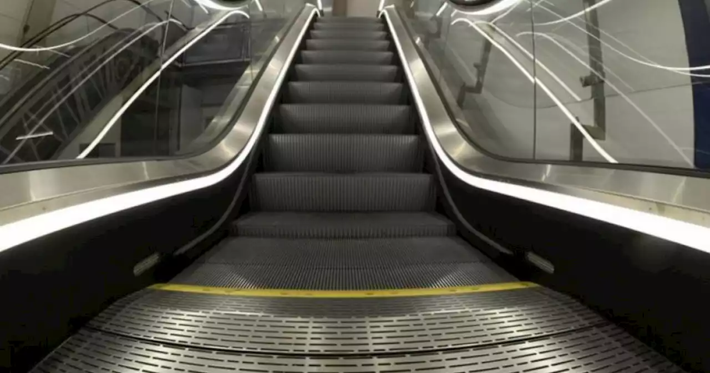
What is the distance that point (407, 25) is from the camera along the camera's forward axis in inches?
246

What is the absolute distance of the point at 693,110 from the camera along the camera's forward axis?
221cm

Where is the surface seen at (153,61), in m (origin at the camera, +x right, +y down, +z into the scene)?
(-1.38, -0.85, 3.17)

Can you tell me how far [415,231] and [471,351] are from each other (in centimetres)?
141

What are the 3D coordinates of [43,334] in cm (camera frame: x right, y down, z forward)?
(-95, 45, 141)

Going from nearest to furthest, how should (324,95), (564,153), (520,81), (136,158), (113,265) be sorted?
(113,265)
(136,158)
(564,153)
(520,81)
(324,95)

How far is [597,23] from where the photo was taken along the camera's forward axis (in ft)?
10.5

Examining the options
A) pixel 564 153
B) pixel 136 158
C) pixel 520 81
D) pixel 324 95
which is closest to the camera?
pixel 136 158

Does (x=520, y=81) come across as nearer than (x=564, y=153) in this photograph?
No

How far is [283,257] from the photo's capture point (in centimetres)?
245

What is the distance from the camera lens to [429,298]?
1.90 m

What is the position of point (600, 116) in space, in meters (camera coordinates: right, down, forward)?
(1.45, -0.41, 2.74)

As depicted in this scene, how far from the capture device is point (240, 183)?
3156 millimetres

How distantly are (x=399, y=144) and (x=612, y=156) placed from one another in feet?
5.76

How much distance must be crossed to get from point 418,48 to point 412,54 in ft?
0.69

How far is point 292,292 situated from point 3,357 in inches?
39.3

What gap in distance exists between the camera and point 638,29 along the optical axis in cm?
298

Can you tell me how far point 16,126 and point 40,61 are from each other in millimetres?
537

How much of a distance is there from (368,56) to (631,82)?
10.6 ft

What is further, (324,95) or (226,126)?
(324,95)

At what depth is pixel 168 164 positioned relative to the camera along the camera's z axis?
2293 millimetres

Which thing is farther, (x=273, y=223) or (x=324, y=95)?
(x=324, y=95)

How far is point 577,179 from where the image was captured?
178cm
